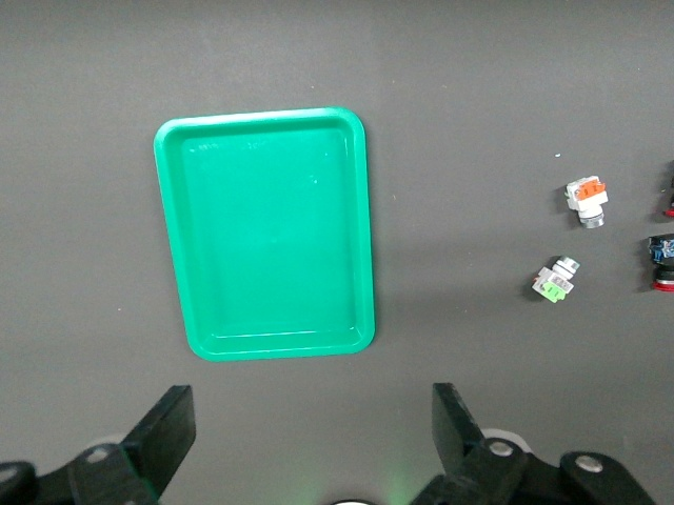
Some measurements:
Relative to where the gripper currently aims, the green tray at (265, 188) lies eighty-nine millimetres to the left and one hundred nineteen millimetres up.
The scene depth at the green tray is five hundred forty-four millimetres.
